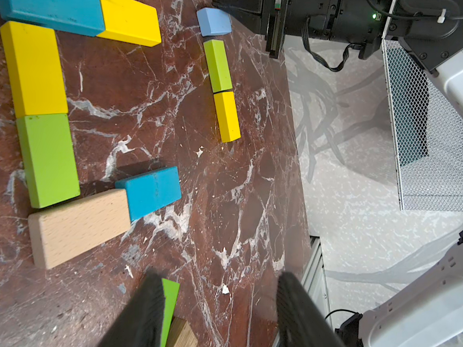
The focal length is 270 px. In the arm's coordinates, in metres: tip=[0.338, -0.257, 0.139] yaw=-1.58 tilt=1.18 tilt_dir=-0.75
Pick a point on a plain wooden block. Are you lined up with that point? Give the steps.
Plain wooden block: pixel (73, 227)
Where the gripper would land if lowered vertically: (54, 262)
Gap right in the image ≈ 0.009 m
Gap up in the image ≈ 0.017 m
Image right, in the arm's axes = (cos(yaw), sin(yaw)) = (cos(-1.58), sin(-1.58)) = (-0.009, -1.000)
Image up, in the arm's axes = (-sin(yaw), cos(yaw)) = (1.000, -0.009)
Move = gap right × image right + gap up × image up = 0.009 × (-0.009, -1.000) + 0.017 × (1.000, -0.009) = (0.017, -0.009) m
Target = tip + move = (0.338, -0.257) + (0.017, -0.009) = (0.355, -0.266) m
Distance to move = √(0.017² + (-0.009)²) = 0.019 m
Lined up (within 0.02 m)? 0.019 < 0.02, so yes
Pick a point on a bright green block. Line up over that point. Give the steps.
Bright green block: pixel (171, 286)
Where the gripper would land if lowered vertically: (54, 262)
Gap right in the image ≈ 0.101 m
Gap up in the image ≈ -0.030 m
Image right, in the arm's axes = (cos(yaw), sin(yaw)) = (cos(-1.58), sin(-1.58)) = (-0.009, -1.000)
Image up, in the arm's axes = (-sin(yaw), cos(yaw)) = (1.000, -0.009)
Move = gap right × image right + gap up × image up = 0.101 × (-0.009, -1.000) + (-0.030) × (1.000, -0.009) = (-0.031, -0.101) m
Target = tip + move = (0.338, -0.257) + (-0.031, -0.101) = (0.307, -0.358) m
Distance to move = √((-0.031)² + (-0.101)²) = 0.106 m
Lined up before the move (within 0.02 m)? 0.106 ≥ 0.02, so no
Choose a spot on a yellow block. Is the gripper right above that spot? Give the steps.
Yellow block: pixel (29, 41)
Where the gripper would land if lowered vertically: (54, 262)
Gap right in the image ≈ -0.034 m
Gap up in the image ≈ 0.115 m
Image right, in the arm's axes = (cos(yaw), sin(yaw)) = (cos(-1.58), sin(-1.58)) = (-0.009, -1.000)
Image up, in the arm's axes = (-sin(yaw), cos(yaw)) = (1.000, -0.009)
Move = gap right × image right + gap up × image up = -0.034 × (-0.009, -1.000) + 0.115 × (1.000, -0.009) = (0.115, 0.033) m
Target = tip + move = (0.338, -0.257) + (0.115, 0.033) = (0.453, -0.224) m
Distance to move = √(0.115² + 0.033²) = 0.120 m
Lined up (within 0.02 m)? 0.120 ≥ 0.02, so no
